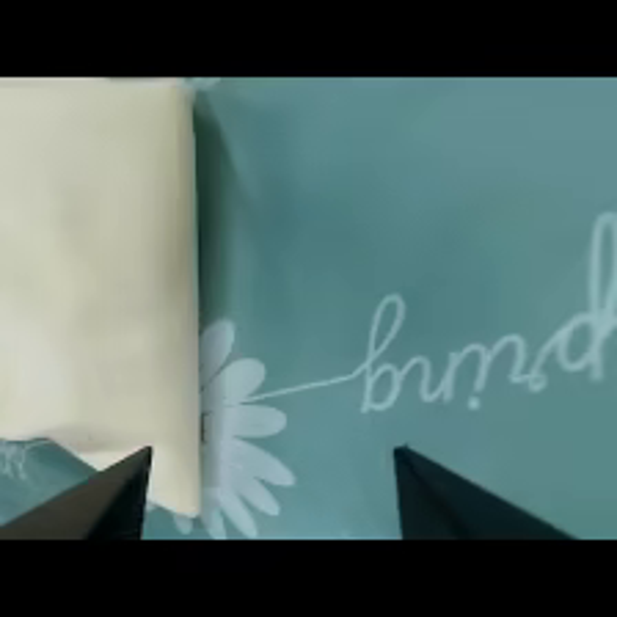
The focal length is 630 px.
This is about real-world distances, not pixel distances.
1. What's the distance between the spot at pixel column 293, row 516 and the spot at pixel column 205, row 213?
12.2 centimetres.
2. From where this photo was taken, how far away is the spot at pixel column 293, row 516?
24.9 centimetres.
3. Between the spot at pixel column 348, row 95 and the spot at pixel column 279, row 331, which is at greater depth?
The spot at pixel column 279, row 331.
